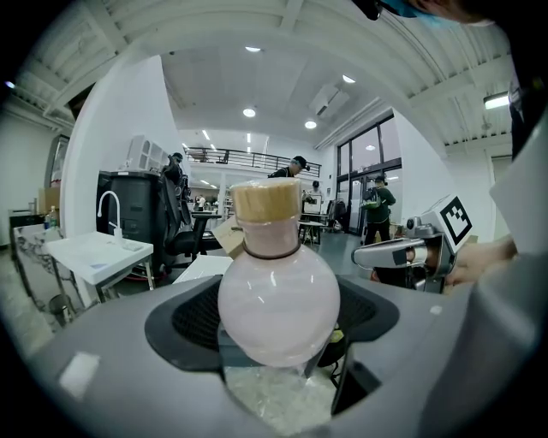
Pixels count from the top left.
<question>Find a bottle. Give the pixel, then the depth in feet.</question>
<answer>x=278, y=294, 0.2 ft</answer>
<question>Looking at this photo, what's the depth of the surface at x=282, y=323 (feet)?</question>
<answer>0.2 ft</answer>
